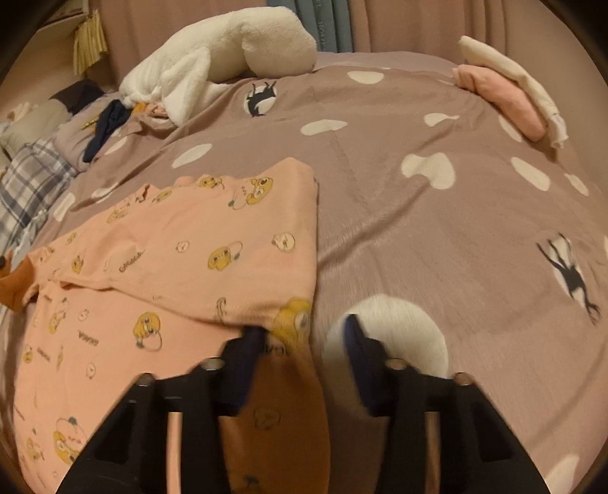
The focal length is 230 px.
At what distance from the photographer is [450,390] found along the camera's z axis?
0.204 feet

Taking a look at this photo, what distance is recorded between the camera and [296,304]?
109mm

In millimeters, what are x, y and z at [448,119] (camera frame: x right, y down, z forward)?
(225, -219, 265)

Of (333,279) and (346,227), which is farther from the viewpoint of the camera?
(346,227)

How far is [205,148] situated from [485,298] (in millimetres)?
374

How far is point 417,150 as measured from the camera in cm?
22.1

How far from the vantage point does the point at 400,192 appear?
175 mm

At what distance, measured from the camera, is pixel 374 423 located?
84mm

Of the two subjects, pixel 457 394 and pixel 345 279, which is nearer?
pixel 457 394

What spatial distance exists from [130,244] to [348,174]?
20.8cm

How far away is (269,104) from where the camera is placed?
341 mm

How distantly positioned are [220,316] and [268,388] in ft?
0.142

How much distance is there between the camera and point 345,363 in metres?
0.105

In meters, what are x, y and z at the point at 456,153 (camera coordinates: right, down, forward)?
(0.181, -0.126, 0.212)

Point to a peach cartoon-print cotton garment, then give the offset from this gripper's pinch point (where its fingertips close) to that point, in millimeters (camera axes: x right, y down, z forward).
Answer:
(182, 247), offset (-92, -47, 30)

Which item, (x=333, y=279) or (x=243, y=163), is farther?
(x=243, y=163)

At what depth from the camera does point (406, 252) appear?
14.1cm

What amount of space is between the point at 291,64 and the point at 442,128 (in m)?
0.303
